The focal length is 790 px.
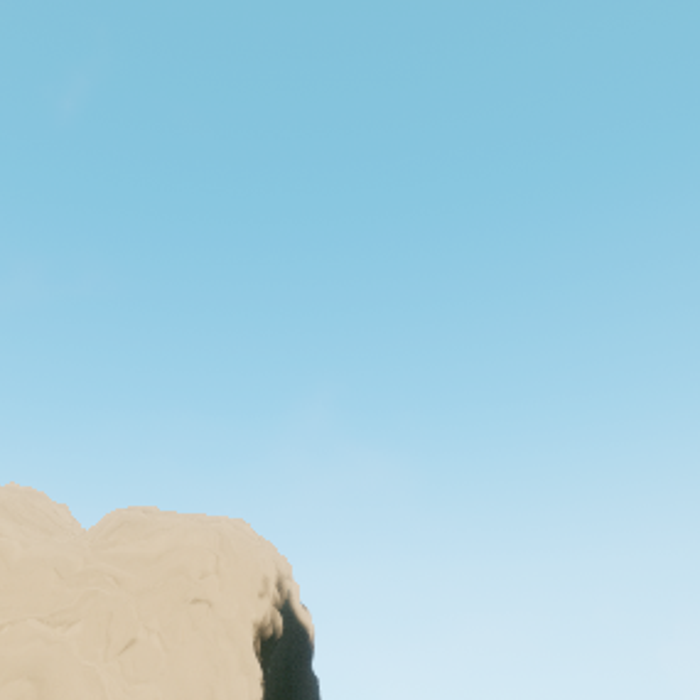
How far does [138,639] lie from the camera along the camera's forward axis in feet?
107

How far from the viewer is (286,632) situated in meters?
42.6

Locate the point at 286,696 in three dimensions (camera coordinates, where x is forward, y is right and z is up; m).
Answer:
(40.14, -3.60, -16.26)

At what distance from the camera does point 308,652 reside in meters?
42.3

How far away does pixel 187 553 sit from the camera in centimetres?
3639

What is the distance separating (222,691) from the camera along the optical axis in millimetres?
31587

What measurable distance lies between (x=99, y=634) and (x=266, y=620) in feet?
25.6

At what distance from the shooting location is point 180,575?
116 feet

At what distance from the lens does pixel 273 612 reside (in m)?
37.7

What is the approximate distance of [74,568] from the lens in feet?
119

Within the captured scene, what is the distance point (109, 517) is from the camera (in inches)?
1686

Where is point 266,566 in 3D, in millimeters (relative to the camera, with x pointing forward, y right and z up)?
(38832, -4435, -10077)

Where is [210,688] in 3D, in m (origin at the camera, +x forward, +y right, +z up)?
(31.59, -5.74, -12.73)
